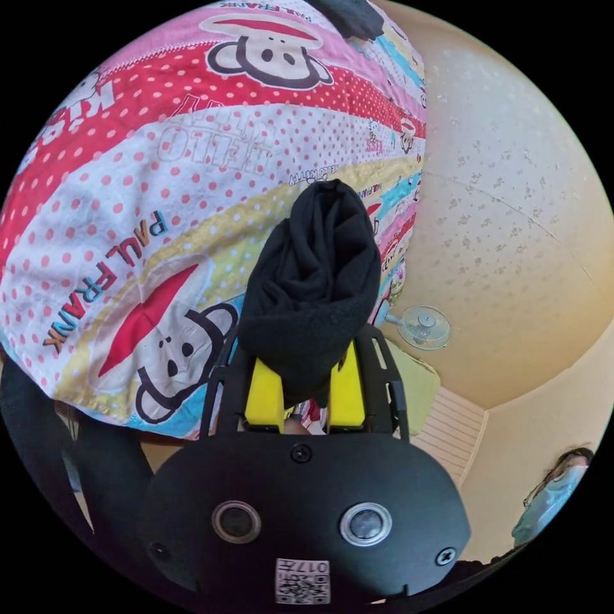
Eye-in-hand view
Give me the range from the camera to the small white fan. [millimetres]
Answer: 1166 millimeters
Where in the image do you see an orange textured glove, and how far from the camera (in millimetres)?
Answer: The camera can't see the orange textured glove from here.
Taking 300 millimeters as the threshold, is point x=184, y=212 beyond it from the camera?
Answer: no
